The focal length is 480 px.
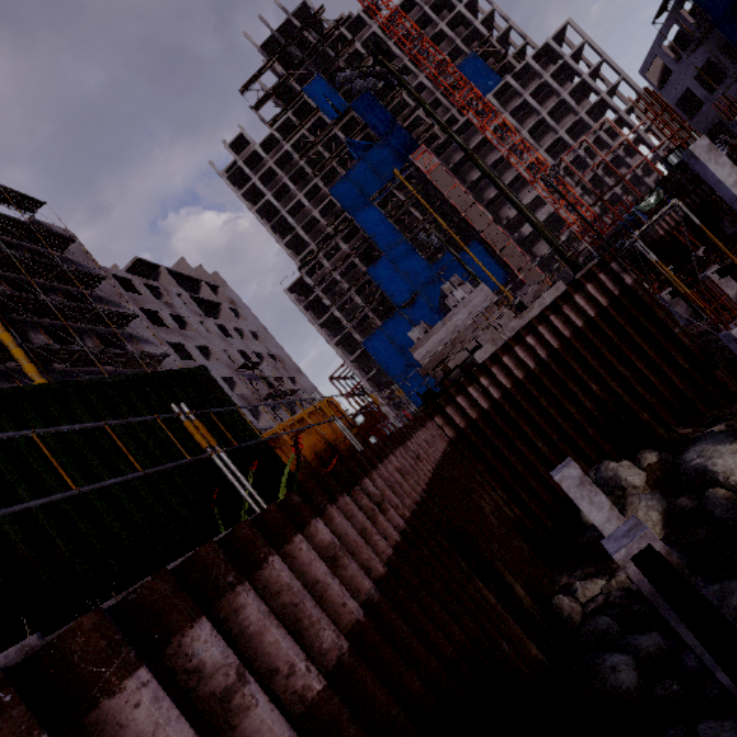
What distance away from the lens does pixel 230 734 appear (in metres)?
2.56

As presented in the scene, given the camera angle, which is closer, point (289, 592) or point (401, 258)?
point (289, 592)

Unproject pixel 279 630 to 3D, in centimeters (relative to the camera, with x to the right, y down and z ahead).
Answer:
(-58, 173, 322)

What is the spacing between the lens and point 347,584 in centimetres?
450

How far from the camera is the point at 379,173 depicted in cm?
8062

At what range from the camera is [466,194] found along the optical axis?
237 feet

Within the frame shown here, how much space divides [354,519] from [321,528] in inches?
37.7

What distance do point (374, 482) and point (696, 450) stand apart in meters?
9.75

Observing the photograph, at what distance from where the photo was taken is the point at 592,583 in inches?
414

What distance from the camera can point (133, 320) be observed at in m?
41.8

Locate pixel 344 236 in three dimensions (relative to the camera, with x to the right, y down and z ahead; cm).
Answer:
(-365, -2144, 8042)

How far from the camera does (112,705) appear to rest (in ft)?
7.23

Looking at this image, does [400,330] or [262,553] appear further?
[400,330]

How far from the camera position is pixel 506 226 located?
77536mm

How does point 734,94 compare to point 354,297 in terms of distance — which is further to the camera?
point 354,297

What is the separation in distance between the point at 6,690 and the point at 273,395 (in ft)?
164

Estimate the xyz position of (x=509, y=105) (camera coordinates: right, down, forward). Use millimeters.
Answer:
(23015, -42600, 77840)

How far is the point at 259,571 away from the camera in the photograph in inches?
144

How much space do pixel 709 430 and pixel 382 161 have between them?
76708 mm

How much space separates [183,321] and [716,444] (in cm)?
4882

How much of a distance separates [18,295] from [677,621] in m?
34.4

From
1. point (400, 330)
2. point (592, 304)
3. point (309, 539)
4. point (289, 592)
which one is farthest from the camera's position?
point (400, 330)

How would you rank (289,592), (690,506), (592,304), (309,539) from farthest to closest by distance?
(592,304) > (690,506) > (309,539) > (289,592)
